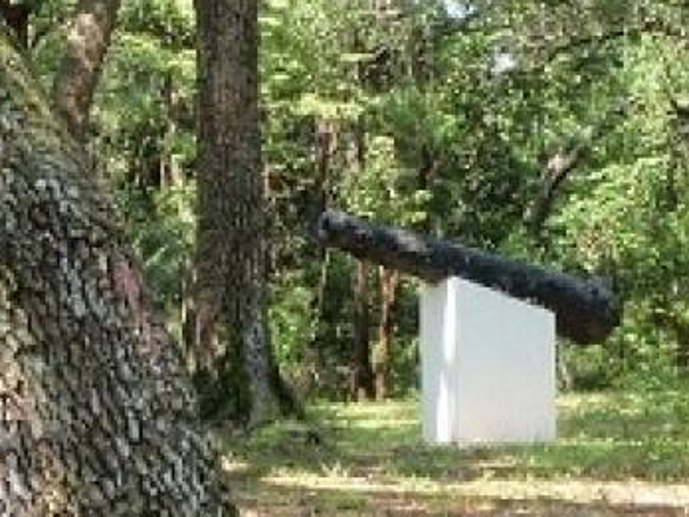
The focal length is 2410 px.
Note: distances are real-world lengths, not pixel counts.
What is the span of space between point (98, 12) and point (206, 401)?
16.8ft

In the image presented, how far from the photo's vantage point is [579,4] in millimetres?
27470

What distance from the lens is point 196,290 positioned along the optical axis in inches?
742

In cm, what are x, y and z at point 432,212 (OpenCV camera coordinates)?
(143, -74, 3914)

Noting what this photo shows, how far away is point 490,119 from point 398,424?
13806 millimetres

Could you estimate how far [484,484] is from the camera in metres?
17.5

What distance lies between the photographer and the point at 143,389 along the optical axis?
5690 mm

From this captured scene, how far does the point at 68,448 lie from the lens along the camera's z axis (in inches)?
221

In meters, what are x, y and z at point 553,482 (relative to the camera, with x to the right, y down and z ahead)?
(1.56, 1.67, 18.05)

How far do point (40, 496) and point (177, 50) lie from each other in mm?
28193

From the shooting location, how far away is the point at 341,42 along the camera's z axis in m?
32.6

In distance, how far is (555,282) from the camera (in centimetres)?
2206

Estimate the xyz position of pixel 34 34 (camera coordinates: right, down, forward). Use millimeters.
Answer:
(-2536, -1848, 20197)

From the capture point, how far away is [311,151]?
131 feet

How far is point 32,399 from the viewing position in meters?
5.60

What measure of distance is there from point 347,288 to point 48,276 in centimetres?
3718
